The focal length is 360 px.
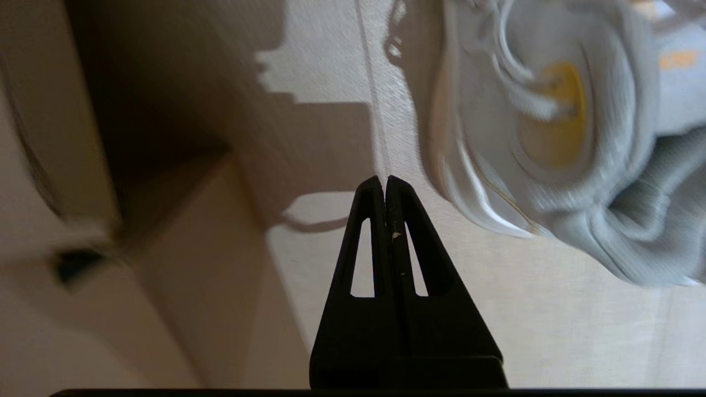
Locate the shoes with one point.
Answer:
[551, 138]

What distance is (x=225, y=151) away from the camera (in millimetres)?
213

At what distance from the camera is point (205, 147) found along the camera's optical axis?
0.695ft

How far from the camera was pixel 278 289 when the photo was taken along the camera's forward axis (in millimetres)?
262

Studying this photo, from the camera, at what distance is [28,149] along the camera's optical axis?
108mm

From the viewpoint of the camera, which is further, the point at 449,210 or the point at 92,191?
the point at 449,210

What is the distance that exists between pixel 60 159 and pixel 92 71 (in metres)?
0.105

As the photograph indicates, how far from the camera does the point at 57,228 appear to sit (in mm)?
119

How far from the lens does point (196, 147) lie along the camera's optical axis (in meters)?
0.212

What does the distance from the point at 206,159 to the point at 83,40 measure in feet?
0.276

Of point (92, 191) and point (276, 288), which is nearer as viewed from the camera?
point (92, 191)

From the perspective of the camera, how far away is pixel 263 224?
237 millimetres

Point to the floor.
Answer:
[496,309]

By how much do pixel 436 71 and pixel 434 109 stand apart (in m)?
0.021

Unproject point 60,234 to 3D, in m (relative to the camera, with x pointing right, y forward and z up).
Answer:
(-0.101, 0.121, -0.012)

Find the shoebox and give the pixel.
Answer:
(182, 243)

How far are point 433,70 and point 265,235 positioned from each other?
5.84 inches

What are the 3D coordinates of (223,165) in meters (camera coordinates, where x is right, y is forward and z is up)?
(-0.075, 0.202, 0.020)

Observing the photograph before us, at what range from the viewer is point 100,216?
0.125 m
